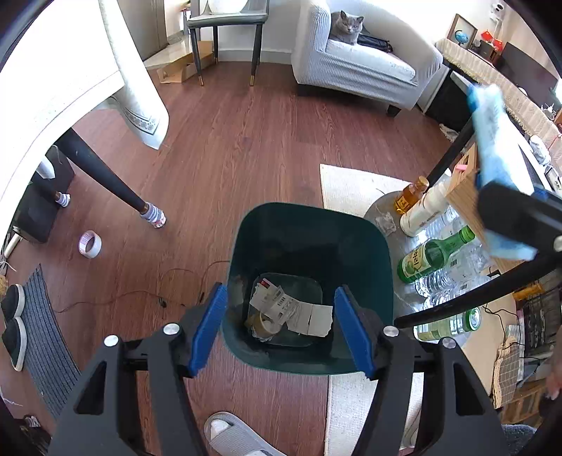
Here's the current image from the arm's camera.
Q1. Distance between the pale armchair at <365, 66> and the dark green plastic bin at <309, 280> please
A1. ~0.949 m

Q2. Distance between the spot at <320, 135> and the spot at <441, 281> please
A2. ~0.711 m

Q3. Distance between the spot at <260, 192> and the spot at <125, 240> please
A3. ~0.450 m

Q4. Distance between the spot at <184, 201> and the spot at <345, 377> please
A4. ~0.676 m

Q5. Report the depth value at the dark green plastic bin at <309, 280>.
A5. ~0.532 m

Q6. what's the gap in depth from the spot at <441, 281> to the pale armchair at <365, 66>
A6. ~0.353 m

